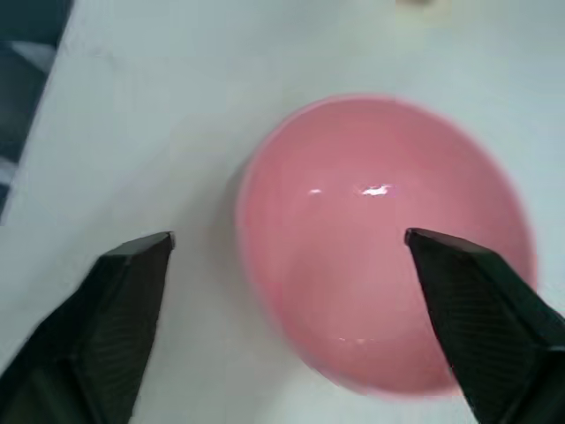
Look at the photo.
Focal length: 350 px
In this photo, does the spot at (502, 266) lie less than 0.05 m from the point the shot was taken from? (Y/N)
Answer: N
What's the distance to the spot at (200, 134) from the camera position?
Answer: Somewhere near 0.218 m.
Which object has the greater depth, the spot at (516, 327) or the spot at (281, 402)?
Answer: Farther: the spot at (281, 402)
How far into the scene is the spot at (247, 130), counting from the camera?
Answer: I'd estimate 0.223 m.
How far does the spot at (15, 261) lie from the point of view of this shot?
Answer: Roughly 0.174 m.
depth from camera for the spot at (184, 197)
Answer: It's 0.203 m away.
